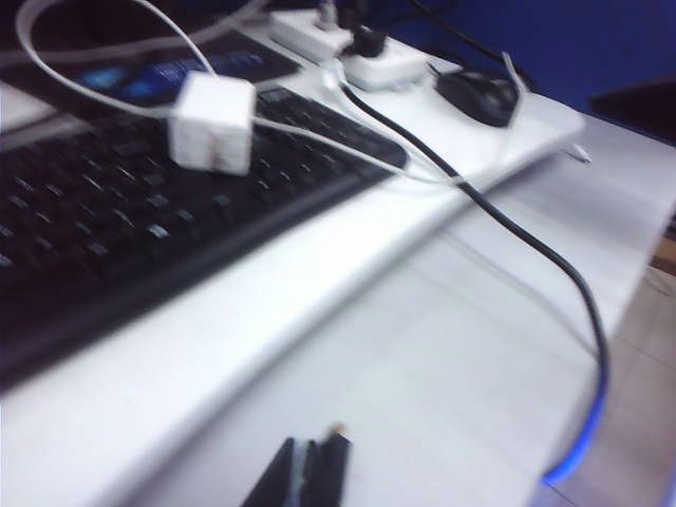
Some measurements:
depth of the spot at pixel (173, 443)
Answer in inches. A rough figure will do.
8 in
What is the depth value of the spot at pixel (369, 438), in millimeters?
249 mm
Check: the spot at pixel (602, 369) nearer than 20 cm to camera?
no
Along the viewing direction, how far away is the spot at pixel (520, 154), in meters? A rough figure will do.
0.45 m
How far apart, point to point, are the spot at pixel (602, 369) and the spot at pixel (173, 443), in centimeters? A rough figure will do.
27 cm
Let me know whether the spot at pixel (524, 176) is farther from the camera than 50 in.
no
